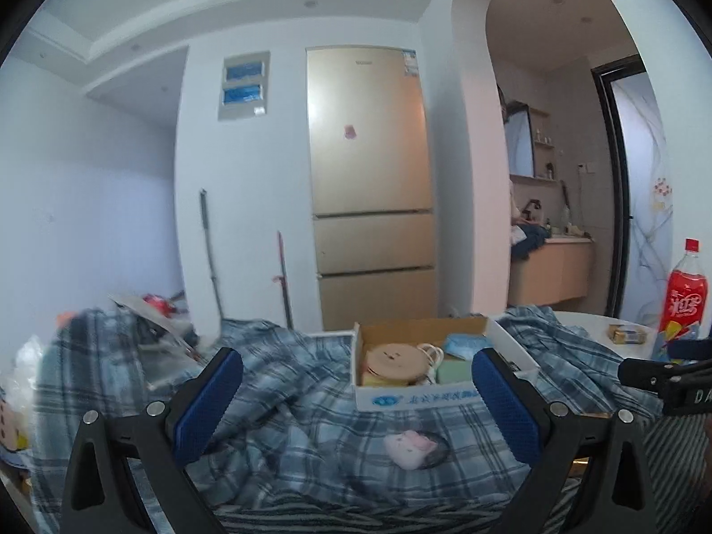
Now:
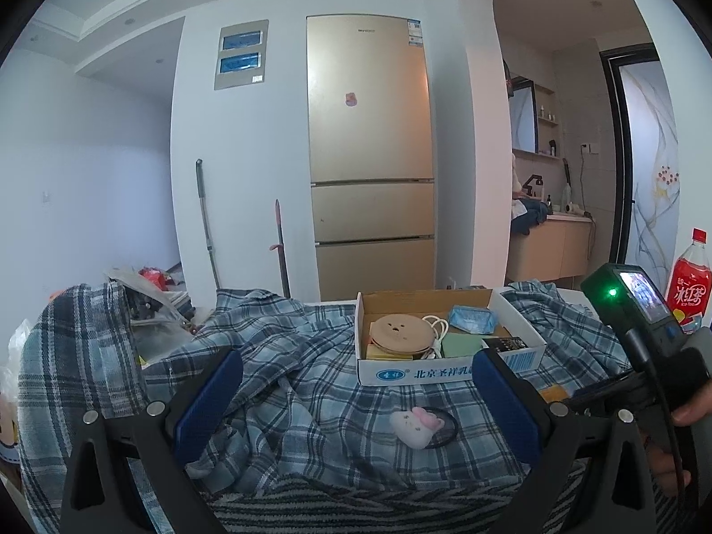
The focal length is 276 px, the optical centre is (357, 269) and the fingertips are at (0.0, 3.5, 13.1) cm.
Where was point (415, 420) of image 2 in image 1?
[407, 442]
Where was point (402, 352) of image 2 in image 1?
[397, 379]
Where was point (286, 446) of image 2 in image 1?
[284, 466]
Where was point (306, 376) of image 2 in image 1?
[305, 403]
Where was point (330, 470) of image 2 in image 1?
[325, 488]
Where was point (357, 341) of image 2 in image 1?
[353, 369]
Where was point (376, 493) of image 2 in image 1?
[368, 509]
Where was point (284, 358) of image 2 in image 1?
[284, 385]
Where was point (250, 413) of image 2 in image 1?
[251, 435]
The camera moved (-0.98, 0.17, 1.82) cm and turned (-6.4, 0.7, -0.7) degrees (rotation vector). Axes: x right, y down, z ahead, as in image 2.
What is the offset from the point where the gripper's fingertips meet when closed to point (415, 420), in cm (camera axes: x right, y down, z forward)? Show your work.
Same point in image 1: (407, 442)
Lens distortion: too large to triangulate
Estimated depth ~ 21.6 cm
Right of the camera ~ 5.1 cm
Down from the camera ~ 13.5 cm
Offset = (right, down, depth) - fingertips = (5.1, 13.5, 21.6) - (0.0, 3.5, 13.1) = (5.1, 10.0, 8.5) cm
Would the fingertips close on that exact spot? no
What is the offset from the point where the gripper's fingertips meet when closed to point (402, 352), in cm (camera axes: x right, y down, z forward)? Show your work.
Same point in image 1: (397, 379)
Lens distortion: small
Without the rotation = (397, 379) rotated by (6.4, -0.7, 0.7) degrees = (391, 345)
Disparity in x = 391 - 402 = -11 px
Pixels from centre = 391 - 357 = 34 px
Depth = (focal length * move right - pixels from centre * move ahead) / disparity = (276 * (-0.98) - 34 * 1.82) / (-11) = (-270.48 - 61.88) / (-11) = -332.36 / (-11) = 30.2 cm
Right of the camera ~ 5.1 cm
Down from the camera ~ 9.4 cm
Offset = (right, down, depth) - fingertips = (5.1, 9.4, 30.2) - (0.0, 3.5, 13.1) = (5.1, 5.9, 17.1) cm
Would the fingertips close on that exact spot? no
